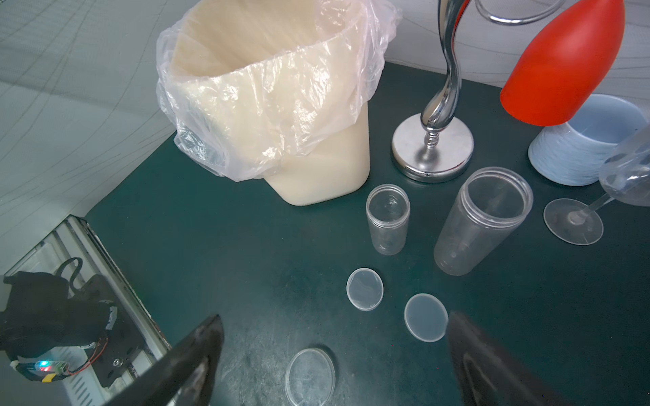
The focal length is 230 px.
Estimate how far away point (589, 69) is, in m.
0.233
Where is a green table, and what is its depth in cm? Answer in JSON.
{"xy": [245, 245], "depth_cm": 42.5}
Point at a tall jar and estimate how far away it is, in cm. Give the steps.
Pixel: (482, 222)
Opposite edges: (456, 197), (501, 242)
Size in pixels = sqrt((501 - 456)^2 + (242 - 197)^2) = 64 px
Real size: about 6.2 cm
Depth = focal length * real size / size in pixels = 230 * 6.2 / 64 = 22.3 cm
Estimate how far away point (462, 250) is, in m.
0.271
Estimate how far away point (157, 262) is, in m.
0.443
